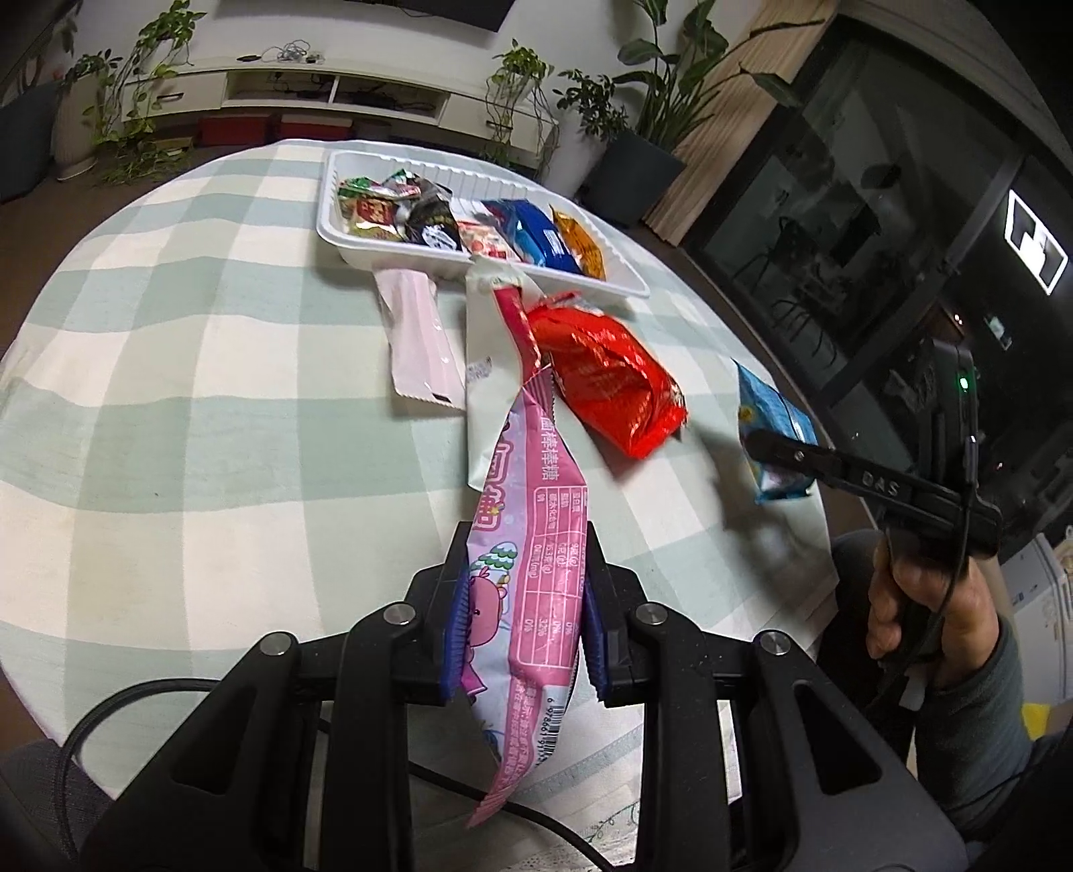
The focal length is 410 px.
* **the red bag long side:** 11 centimetres
* **the red bag real width:** 6 centimetres
* **deeper object, the white tray vs the red bag:** The white tray
* **dist the white tray at (344,165) to the red bag at (612,383):** 33 centimetres
